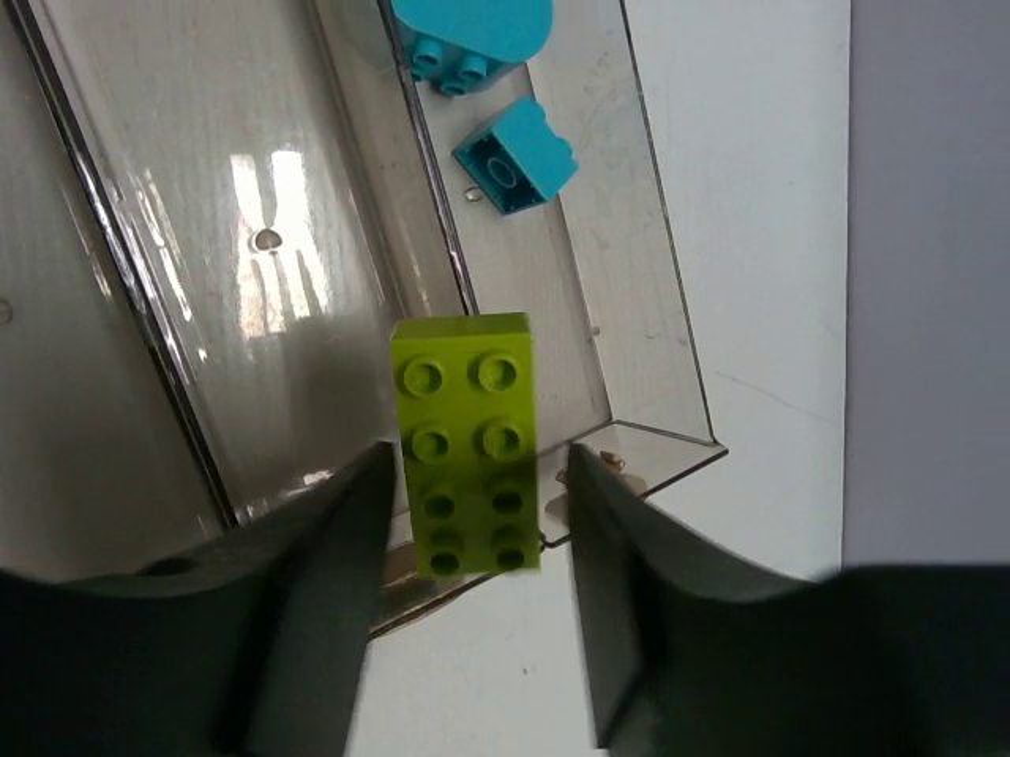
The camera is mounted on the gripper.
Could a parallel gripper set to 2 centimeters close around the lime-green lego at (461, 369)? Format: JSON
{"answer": false}
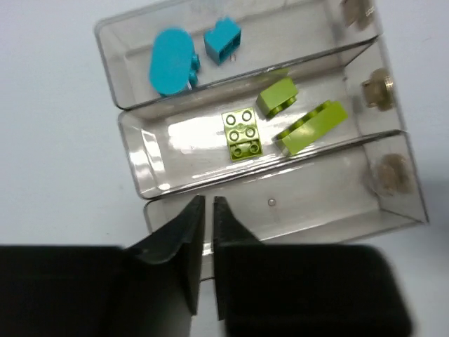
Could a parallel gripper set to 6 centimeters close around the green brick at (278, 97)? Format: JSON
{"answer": true}
